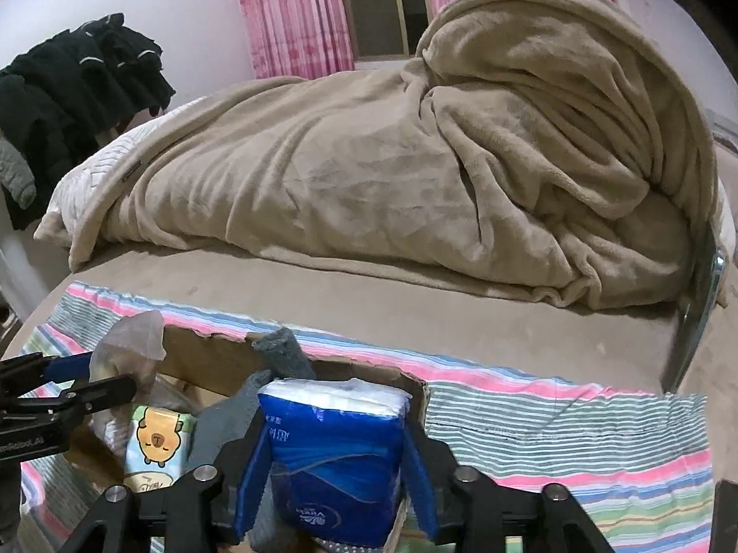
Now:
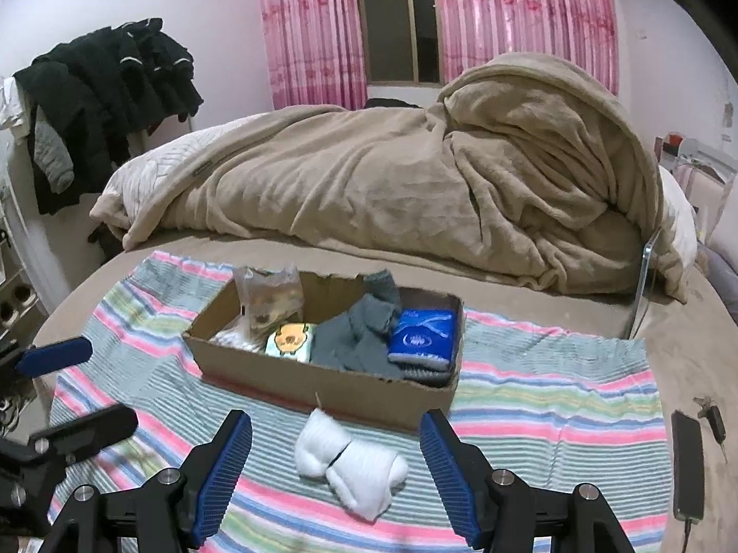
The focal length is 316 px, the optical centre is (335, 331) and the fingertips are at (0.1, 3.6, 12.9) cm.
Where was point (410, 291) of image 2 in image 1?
[333, 366]
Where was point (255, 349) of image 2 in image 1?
[116, 444]
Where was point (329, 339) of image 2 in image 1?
[208, 444]
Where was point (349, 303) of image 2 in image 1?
[242, 379]
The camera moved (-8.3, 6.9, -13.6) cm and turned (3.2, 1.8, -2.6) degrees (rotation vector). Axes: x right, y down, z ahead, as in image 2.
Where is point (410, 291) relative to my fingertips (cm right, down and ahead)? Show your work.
Same point in image 1: (333, 366)
Lens distortion: small
Without the rotation = (333, 366) rotated by (-3.2, -1.8, 2.6) degrees = (321, 384)
Parallax in y = 384 - 291 = 93 px
Pixels from centre = 384 - 331 = 53 px
Depth = (focal length × move down - pixels from centre × move ahead) / parallax = (316 × 6.9 - 53 × (-13.6)) / 93 = (2180.4 - (-720.8)) / 93 = 2901.2 / 93 = 31.2 cm
Right of the camera ≈ 7.6 cm
Down from the camera ≈ -4.1 cm
From the fingertips = (right, down, depth) - fingertips = (7.6, -4.1, 31.2) - (0.1, 3.6, 12.9) = (7.5, -7.7, 18.3) cm
Is that point where the fingertips would close? no
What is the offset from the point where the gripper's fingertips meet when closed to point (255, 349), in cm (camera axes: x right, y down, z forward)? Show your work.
Same point in image 1: (116, 444)
Lens distortion: too large to triangulate
Depth ≈ 30.8 cm
Right of the camera = (x - centre x) × depth / focal length = (255 - 335) × 30.8 / 316 = -7.8 cm
Down from the camera = (y - centre y) × depth / focal length = (349 - 331) × 30.8 / 316 = 1.8 cm
From the fingertips = (right, down, depth) - fingertips = (-7.8, 1.8, 30.8) - (0.1, 3.6, 12.9) = (-7.9, -1.8, 17.9) cm
Is that point where the fingertips would close? no
